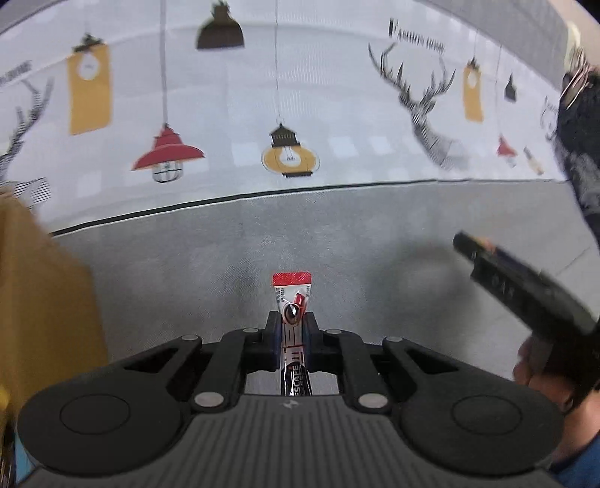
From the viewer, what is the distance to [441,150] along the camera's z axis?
37.5 cm

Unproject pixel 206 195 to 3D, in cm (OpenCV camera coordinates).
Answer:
(-8.7, -5.6, 26.6)

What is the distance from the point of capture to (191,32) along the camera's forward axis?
0.233 m

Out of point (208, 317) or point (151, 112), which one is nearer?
point (208, 317)

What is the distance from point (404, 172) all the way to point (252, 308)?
0.842ft

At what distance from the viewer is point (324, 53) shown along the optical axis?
0.292 meters

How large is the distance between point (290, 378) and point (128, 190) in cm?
24.4

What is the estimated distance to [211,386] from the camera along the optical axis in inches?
2.53

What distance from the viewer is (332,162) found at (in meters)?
0.313

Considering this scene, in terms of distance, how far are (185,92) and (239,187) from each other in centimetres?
14.0

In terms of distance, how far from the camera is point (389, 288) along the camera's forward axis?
26.3 cm

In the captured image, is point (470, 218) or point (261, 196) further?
point (470, 218)

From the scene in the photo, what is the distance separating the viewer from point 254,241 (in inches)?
10.07

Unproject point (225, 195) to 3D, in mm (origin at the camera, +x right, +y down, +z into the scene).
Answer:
(-67, -56, 270)

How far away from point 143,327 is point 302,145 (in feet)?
0.844

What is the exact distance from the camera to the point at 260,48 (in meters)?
0.270

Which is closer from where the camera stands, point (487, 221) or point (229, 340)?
point (229, 340)

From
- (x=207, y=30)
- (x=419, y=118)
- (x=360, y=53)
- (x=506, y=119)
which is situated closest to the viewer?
(x=207, y=30)

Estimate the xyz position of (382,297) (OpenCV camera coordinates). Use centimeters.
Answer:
(8.6, 4.4, 25.8)

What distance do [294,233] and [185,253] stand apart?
0.339 ft

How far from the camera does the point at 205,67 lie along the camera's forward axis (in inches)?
10.36

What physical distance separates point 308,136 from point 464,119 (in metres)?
0.320

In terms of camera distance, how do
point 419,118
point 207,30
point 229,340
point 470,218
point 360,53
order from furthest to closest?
point 419,118 → point 470,218 → point 360,53 → point 207,30 → point 229,340
